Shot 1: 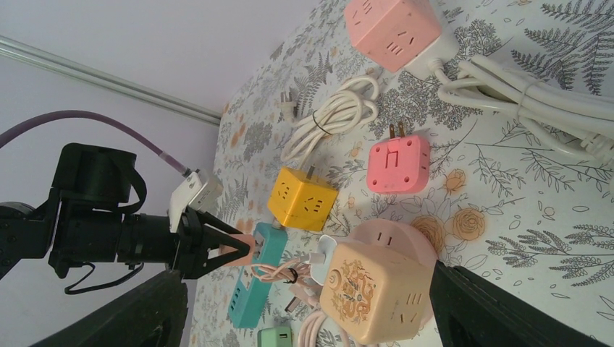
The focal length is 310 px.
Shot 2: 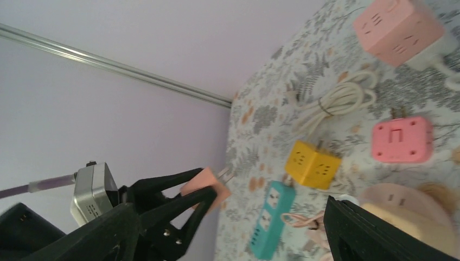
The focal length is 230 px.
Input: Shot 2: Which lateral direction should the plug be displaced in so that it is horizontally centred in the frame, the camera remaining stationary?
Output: Left.
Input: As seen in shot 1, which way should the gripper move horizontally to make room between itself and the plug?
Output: Left.
